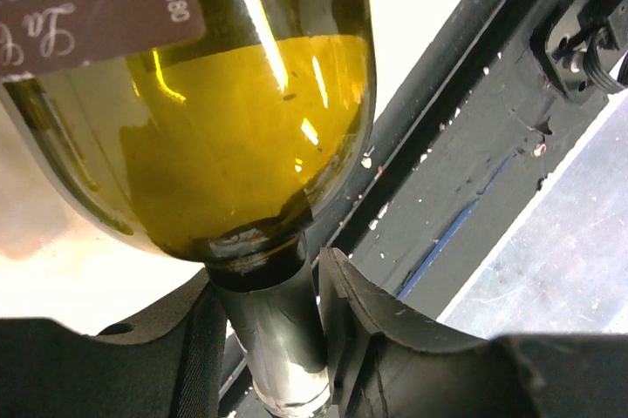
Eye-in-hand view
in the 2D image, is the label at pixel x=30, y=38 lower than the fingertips No.
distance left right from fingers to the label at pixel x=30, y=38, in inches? Left by 1.5 in.
